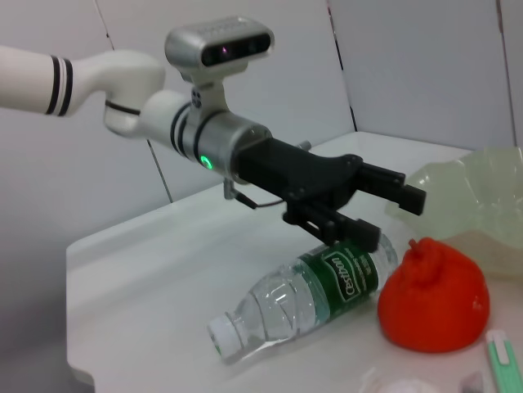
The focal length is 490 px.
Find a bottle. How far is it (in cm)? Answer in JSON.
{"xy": [310, 295], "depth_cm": 41.2}
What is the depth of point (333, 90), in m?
0.968
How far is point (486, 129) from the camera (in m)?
0.687
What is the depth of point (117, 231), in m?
0.843
